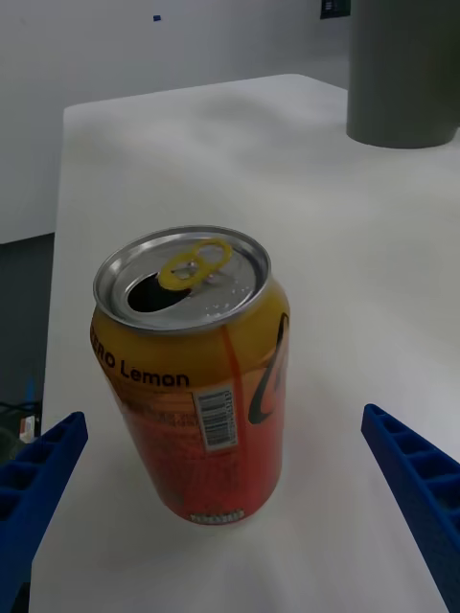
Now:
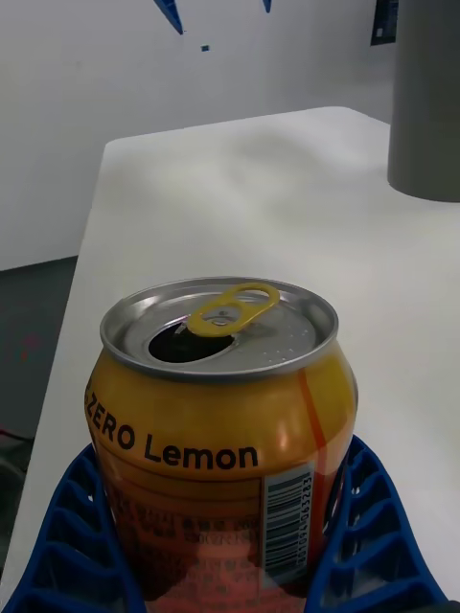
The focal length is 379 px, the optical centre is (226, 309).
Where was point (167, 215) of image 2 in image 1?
[139, 169]
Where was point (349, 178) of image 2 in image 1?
[310, 133]
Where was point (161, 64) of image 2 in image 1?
[112, 34]
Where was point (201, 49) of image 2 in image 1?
[153, 19]
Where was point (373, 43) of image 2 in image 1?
[323, 16]
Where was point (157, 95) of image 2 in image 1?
[110, 67]
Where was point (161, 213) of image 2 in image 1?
[133, 167]
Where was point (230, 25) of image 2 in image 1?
out of view
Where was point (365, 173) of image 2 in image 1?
[325, 129]
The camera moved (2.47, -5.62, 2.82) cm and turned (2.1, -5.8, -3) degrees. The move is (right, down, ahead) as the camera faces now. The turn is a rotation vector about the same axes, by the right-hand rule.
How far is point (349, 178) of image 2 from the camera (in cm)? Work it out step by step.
Match in image 1: (310, 133)
Lens distortion: small
Corrected for the turn = (310, 133) rotated by (-2.1, 5.8, 3) degrees = (359, 150)
Disparity in y = 150 − 178 = -28 px
Pixels from centre = 150 − 309 = -159 px
Depth = (focal length × move down − pixels from centre × move ahead) ÷ disparity = (379 × (-5.62) − (-159) × 2.82) ÷ (-28) = (-2129.98 − (-448.38)) ÷ (-28) = -1681.6 ÷ (-28) = 60.1 cm
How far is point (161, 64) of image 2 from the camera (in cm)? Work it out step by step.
Match in image 1: (112, 34)
Lens distortion: too large to triangulate
Depth ≈ 160.7 cm
